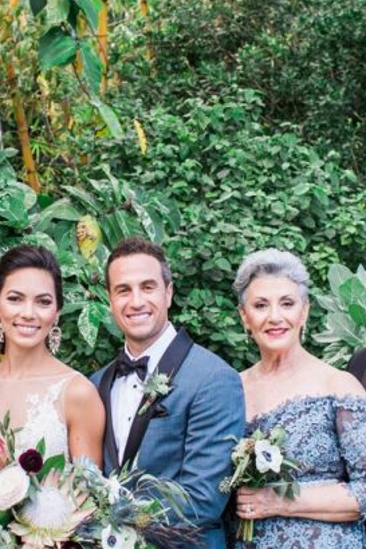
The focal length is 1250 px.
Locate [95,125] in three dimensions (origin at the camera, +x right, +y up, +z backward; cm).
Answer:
(-51, 87, -745)

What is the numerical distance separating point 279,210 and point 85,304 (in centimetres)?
209

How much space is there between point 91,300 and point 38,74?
3.89 m

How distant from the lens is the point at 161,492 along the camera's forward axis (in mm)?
3359

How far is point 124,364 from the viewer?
3663 millimetres

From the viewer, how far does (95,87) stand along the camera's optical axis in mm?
4513

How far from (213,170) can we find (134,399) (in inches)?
118

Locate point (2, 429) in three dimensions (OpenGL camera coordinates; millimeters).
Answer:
(-473, -404, -3239)

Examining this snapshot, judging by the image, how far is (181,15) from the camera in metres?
9.32

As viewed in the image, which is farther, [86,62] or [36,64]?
[36,64]

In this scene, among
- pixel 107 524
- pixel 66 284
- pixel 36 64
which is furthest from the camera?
pixel 36 64

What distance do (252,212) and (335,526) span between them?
2.77 meters

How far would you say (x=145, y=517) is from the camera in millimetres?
3098

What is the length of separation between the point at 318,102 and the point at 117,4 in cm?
235

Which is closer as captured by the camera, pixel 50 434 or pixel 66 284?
pixel 50 434

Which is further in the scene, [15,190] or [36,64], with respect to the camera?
[36,64]

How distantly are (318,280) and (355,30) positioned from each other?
11.3ft

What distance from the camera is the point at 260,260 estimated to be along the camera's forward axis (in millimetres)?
3750

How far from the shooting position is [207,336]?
5648mm

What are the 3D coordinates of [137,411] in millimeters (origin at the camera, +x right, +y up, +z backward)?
(-131, -396, -3597)

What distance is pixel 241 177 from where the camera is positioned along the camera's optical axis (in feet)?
20.7

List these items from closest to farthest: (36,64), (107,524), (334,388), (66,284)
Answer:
(107,524)
(334,388)
(66,284)
(36,64)

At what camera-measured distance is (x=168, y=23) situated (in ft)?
30.6
